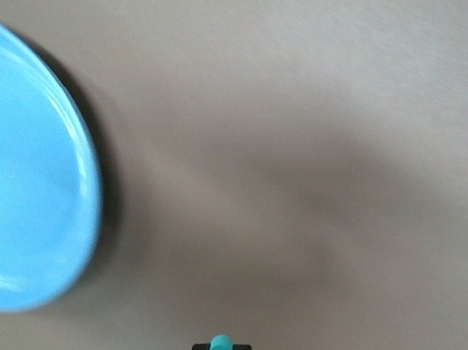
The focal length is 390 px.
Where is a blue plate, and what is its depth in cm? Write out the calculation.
Position in the image: (13, 209)
Edges: (11, 34), (11, 310)
Size in pixels = 310 − 34 = 276 px
Physical size ≈ 18.1 cm
Distance from the camera = focal length × physical size ÷ size in pixels = 390 × 18.1 ÷ 276 = 25.6 cm
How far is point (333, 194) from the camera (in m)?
0.226
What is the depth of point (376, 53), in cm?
19.8
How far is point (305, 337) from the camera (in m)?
0.259
